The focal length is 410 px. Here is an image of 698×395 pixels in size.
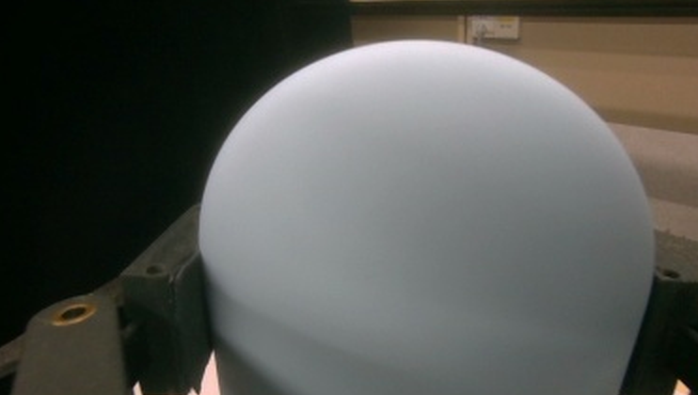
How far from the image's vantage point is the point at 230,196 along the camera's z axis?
0.073m

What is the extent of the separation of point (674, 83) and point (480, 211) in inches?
60.52

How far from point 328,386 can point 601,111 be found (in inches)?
63.77

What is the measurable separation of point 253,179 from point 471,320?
4.3cm

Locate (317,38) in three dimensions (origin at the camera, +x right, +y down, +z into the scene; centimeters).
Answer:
(-10.5, -52.5, 133.7)

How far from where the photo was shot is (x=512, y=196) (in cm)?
6.2

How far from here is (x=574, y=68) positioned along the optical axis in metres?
1.385

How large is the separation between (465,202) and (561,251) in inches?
0.66

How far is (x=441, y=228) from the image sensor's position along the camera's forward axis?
0.063m

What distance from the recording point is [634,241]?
0.066 m

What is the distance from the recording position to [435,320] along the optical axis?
2.47 inches

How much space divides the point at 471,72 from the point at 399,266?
34 millimetres

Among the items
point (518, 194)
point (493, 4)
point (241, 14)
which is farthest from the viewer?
point (241, 14)

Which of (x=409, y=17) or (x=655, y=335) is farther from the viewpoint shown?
(x=409, y=17)

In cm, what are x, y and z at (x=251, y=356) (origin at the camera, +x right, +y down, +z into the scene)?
(-1.7, 2.8, 7.3)

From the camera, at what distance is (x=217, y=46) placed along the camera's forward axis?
1.212m

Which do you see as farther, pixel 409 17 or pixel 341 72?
pixel 409 17

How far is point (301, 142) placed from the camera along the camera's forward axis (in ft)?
0.226

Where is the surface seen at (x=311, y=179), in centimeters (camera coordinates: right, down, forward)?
(-0.6, -0.3, 6.7)

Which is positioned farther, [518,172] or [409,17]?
[409,17]

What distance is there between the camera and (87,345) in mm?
60

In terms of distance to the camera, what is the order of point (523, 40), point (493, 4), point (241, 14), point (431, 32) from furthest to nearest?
point (431, 32) → point (523, 40) → point (241, 14) → point (493, 4)

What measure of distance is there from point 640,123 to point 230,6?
1367 mm
